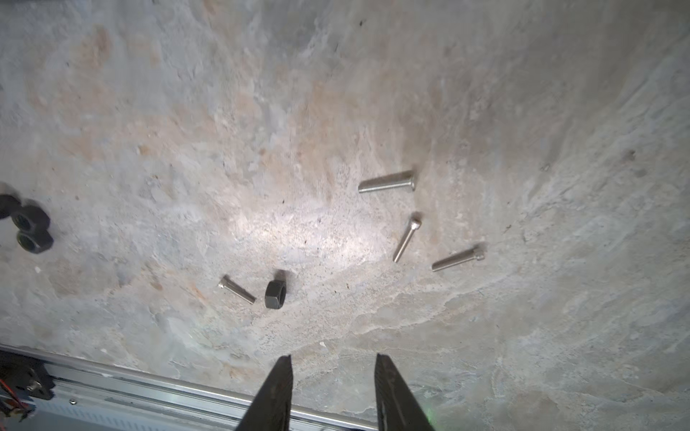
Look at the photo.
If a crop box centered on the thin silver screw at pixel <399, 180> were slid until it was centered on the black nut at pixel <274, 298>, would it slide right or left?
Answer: left
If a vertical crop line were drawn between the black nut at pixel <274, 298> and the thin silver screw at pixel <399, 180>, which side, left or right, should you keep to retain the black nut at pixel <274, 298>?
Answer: left
